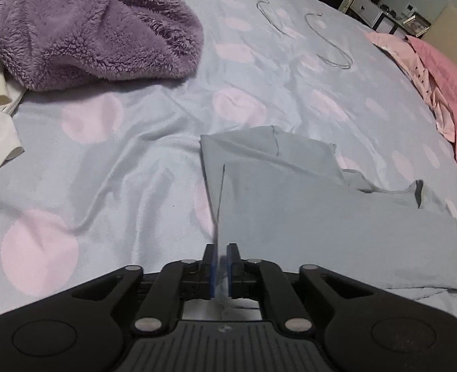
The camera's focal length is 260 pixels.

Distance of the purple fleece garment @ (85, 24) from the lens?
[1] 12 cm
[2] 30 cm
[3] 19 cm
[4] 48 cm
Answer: [3]
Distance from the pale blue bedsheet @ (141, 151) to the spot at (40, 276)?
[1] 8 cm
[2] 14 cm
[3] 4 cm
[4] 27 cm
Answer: [2]
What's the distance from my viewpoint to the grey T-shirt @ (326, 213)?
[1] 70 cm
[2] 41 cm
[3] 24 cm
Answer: [3]
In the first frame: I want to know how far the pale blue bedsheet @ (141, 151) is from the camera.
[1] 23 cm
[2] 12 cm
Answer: [1]
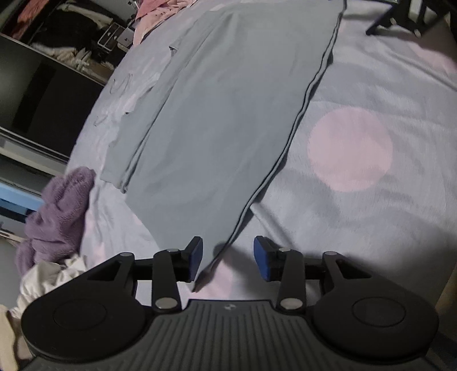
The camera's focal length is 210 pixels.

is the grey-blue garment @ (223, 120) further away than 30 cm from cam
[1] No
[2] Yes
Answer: [1]
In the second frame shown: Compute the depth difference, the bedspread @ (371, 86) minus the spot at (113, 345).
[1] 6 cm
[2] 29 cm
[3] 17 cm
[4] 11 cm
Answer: [4]
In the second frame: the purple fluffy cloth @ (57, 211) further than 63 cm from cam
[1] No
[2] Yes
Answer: [1]
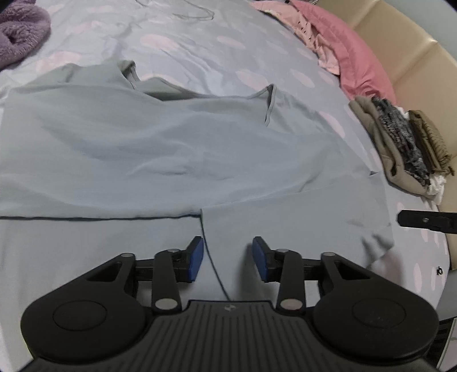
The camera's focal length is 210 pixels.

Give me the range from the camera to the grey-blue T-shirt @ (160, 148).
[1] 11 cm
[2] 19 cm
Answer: [2]
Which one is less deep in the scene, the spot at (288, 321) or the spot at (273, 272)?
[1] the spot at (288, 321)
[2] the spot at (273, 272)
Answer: [1]
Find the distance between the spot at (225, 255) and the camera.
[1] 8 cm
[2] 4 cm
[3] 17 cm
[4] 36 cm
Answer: [3]
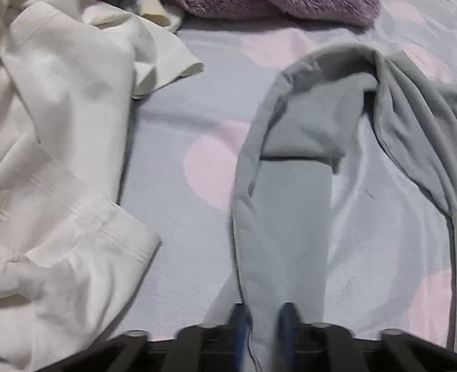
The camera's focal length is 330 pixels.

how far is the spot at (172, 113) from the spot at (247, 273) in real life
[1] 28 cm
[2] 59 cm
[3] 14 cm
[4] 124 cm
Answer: [3]
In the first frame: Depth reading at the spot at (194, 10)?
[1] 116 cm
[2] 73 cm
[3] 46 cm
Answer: [3]
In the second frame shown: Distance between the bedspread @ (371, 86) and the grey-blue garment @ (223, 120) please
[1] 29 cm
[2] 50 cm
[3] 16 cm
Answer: [3]
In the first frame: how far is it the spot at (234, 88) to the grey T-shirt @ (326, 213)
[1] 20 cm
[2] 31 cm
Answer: [1]
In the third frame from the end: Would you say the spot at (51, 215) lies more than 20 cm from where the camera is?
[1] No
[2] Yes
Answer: [2]
